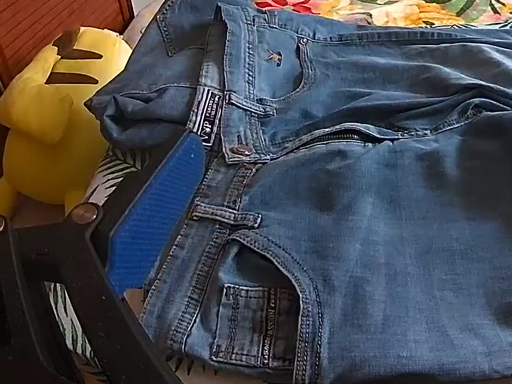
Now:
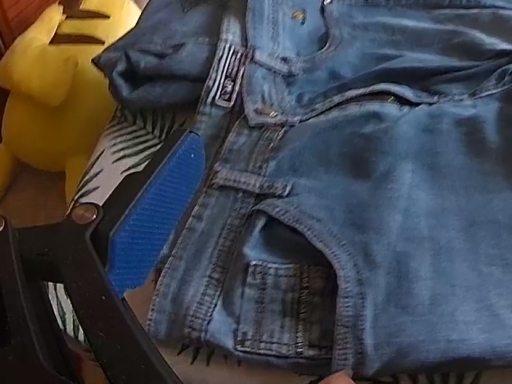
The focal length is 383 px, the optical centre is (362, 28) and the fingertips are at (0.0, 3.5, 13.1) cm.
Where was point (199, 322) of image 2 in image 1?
[180, 336]
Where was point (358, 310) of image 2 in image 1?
[316, 328]
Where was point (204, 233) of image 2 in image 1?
[185, 259]
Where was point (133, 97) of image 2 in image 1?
[122, 138]
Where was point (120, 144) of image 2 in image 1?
[113, 180]
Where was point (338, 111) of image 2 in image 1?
[306, 149]
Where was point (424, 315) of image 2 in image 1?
[377, 333]
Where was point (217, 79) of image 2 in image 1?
[196, 121]
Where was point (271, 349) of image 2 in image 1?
[241, 360]
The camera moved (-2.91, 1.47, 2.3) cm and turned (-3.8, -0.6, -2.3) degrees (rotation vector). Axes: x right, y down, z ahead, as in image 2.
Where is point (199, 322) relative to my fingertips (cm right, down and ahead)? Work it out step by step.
Match in image 1: (180, 336)
Lens distortion: too large to triangulate
Estimated depth ≈ 14.8 cm
Right of the camera ≈ -8.9 cm
Down from the camera ≈ 16.0 cm
Offset = (right, down, depth) - fingertips = (-8.9, 16.0, 14.8) - (0.0, 3.5, 13.1) = (-8.9, 12.5, 1.7) cm
Between the fingers? no
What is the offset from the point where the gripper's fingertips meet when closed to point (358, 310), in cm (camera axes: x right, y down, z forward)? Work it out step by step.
Match in image 1: (316, 328)
Lens distortion: too large to triangulate
Estimated depth ≈ 15.9 cm
Right of the camera ≈ -0.3 cm
Down from the camera ≈ 14.6 cm
Offset = (right, down, depth) - fingertips = (-0.3, 14.6, 15.9) - (0.0, 3.5, 13.1) = (-0.3, 11.1, 2.8) cm
Between the fingers? no
